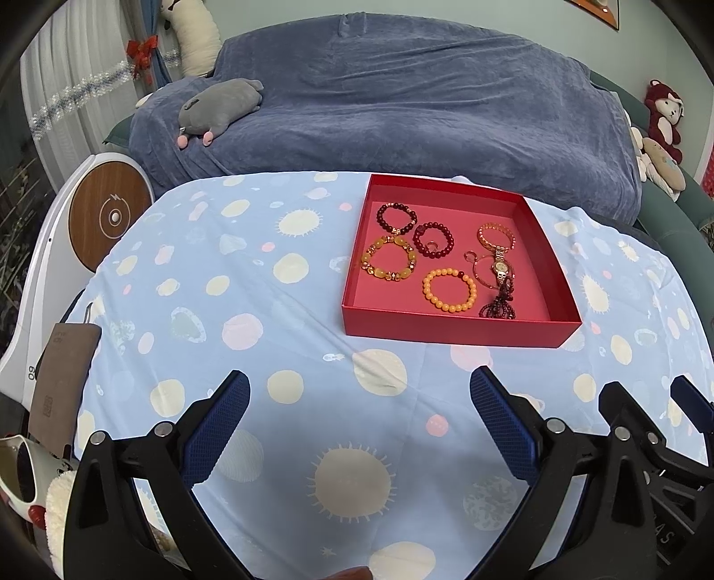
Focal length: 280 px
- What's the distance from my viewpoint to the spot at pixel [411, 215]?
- 38.5 cm
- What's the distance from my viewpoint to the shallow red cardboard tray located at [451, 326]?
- 23.1 cm
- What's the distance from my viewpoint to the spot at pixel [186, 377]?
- 23.5 cm
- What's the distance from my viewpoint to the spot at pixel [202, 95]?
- 77.6 cm
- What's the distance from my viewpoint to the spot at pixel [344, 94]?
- 99.4 cm
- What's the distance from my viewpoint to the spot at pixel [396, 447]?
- 19.7 cm
